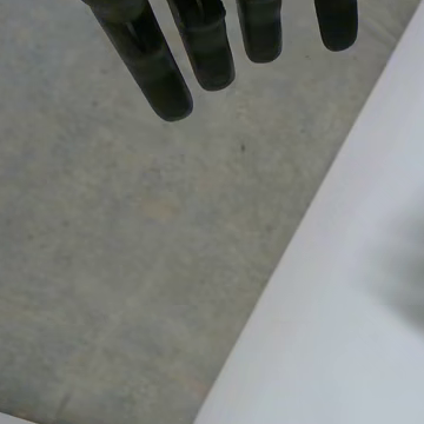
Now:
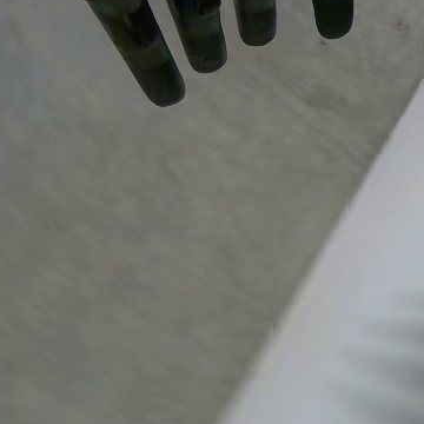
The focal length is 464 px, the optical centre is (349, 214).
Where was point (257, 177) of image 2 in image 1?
[271, 66]
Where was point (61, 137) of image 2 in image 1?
[68, 39]
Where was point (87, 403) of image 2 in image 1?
[135, 288]
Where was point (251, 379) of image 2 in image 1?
[279, 267]
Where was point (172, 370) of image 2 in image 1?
[206, 259]
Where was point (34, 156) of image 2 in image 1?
[47, 61]
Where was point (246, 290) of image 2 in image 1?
[269, 183]
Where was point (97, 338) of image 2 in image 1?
[134, 233]
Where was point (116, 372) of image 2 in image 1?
[155, 262]
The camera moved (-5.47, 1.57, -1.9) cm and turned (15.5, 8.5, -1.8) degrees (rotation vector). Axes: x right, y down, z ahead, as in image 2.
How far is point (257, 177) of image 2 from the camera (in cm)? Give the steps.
Same point in image 1: (271, 66)
Lens distortion: small
Without the rotation = (271, 66) rotated by (-15.5, -8.5, 1.8) degrees = (206, 190)
Parallax in x = 206 - 257 = -51 px
Pixels from centre = 206 - 349 = -143 px
Depth = (focal length × move right - pixels from centre × move ahead) / parallax = (464 × (-5.47) - (-143) × (-1.9)) / (-51) = (-2538.08 - 271.7) / (-51) = -2809.78 / (-51) = 55.1 cm
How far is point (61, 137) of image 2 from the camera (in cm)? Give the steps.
Same point in image 1: (68, 39)
Lens distortion: small
Without the rotation = (68, 39) rotated by (-15.5, -8.5, 1.8) degrees = (-8, 152)
Parallax in x = -8 - 61 = -69 px
Pixels from centre = -8 - 349 = -357 px
Depth = (focal length × move right - pixels from centre × move ahead) / parallax = (464 × (-5.47) - (-357) × (-1.9)) / (-69) = (-2538.08 - 678.3) / (-69) = -3216.38 / (-69) = 46.6 cm
